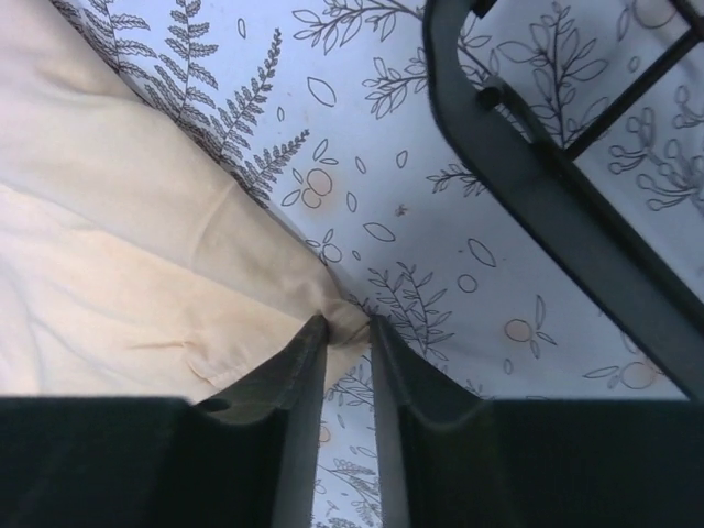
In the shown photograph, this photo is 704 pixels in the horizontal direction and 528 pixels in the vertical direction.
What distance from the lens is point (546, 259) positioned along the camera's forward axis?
0.12m

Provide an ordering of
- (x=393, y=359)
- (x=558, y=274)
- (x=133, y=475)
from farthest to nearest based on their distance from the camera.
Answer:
(x=558, y=274) > (x=393, y=359) > (x=133, y=475)

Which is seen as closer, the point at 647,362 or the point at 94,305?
the point at 647,362

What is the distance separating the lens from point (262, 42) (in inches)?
4.90

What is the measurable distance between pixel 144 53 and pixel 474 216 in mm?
116

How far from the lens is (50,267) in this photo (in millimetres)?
177

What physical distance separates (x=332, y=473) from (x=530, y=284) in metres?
0.13

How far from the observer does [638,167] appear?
108mm

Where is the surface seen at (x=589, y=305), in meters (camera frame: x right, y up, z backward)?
(0.070, -0.011, -0.126)

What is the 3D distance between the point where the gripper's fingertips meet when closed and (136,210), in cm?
8.5

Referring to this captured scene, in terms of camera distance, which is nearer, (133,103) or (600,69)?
(600,69)

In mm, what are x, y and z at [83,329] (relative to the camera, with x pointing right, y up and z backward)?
(-118, -27, -187)

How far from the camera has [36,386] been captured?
0.734ft

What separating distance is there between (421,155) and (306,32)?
0.05 metres

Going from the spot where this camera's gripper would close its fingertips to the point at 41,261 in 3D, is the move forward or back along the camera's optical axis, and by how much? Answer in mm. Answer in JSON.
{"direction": "forward", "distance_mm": 28}

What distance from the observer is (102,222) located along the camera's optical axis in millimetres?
159

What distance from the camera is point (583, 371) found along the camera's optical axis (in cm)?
13.5

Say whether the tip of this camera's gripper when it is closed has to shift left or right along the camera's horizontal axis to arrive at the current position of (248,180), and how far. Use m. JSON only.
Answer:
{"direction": "left", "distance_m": 0.034}

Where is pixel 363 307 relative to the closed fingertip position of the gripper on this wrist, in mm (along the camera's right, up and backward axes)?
(5, 6, -2)

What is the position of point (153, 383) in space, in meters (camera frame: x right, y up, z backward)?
(-0.088, -0.051, -0.190)

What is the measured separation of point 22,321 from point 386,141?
0.19 m

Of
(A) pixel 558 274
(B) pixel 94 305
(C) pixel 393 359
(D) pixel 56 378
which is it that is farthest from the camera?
(D) pixel 56 378

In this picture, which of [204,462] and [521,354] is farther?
[521,354]

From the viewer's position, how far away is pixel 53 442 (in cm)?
3.2

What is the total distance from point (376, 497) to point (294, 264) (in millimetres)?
117

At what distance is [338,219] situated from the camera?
141 mm
